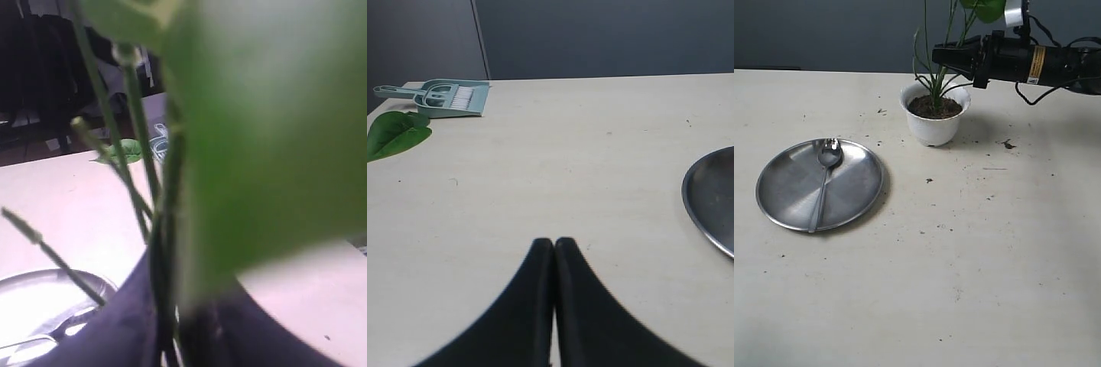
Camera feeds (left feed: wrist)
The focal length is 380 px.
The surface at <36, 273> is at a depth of 38.5 centimeters.
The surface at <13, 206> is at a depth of 59.2 centimeters.
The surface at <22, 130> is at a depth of 196.5 centimeters.
